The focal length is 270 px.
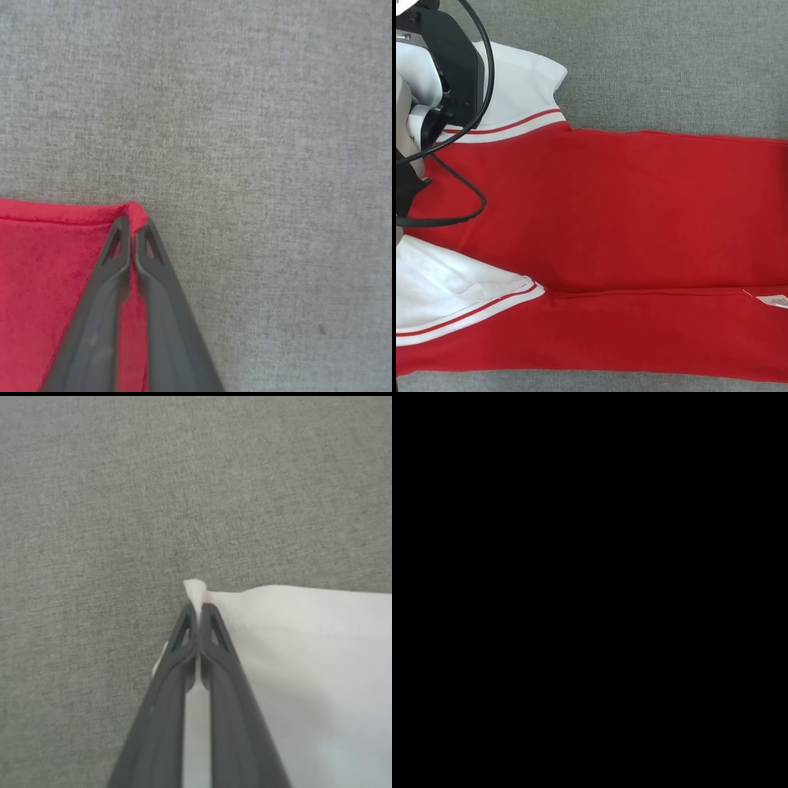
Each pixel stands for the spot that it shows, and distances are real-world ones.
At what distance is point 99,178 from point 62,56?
0.046 m

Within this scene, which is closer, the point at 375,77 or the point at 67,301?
the point at 67,301

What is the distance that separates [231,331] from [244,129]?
2.92 inches

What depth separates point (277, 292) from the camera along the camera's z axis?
106 millimetres

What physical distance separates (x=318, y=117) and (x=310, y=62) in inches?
0.80

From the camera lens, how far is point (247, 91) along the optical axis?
0.101 meters

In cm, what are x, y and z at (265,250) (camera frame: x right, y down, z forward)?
(2.4, 2.0, 10.4)

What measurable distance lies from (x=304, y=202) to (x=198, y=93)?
0.182 feet

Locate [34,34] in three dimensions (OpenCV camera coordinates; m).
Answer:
(-0.057, -0.059, 0.086)

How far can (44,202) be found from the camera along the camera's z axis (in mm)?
88

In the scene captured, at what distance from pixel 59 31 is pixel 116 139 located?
44 millimetres

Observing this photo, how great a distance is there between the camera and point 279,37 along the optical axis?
0.341 ft

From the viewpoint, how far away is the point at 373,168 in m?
0.112

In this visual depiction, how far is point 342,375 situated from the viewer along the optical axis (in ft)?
0.374

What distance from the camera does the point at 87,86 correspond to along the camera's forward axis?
0.090 metres

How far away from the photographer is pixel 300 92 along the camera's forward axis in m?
0.106

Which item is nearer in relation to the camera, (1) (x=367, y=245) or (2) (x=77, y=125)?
(2) (x=77, y=125)

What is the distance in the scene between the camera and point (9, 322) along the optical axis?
0.272 feet

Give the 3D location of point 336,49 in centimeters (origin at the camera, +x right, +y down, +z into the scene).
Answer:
(5.1, -5.5, 10.9)

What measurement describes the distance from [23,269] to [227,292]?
2.89 inches
